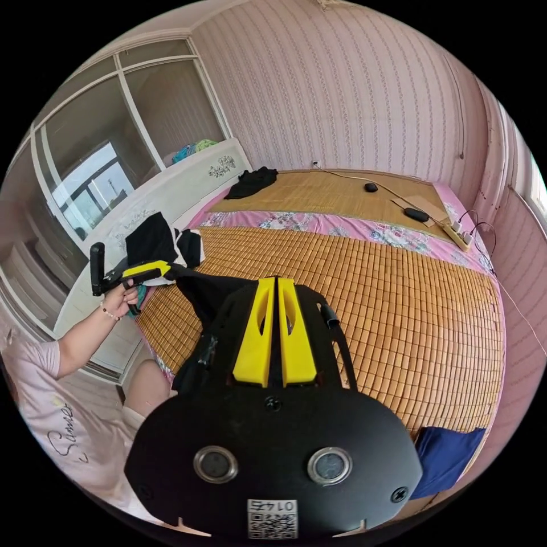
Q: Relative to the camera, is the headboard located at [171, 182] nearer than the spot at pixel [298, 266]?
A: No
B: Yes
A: A: No
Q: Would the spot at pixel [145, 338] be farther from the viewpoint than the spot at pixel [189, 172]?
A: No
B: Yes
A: A: No
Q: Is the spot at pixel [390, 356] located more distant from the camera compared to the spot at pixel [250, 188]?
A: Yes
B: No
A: B: No
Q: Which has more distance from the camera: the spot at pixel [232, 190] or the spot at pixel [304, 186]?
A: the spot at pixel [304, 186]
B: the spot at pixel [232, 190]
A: B: the spot at pixel [232, 190]
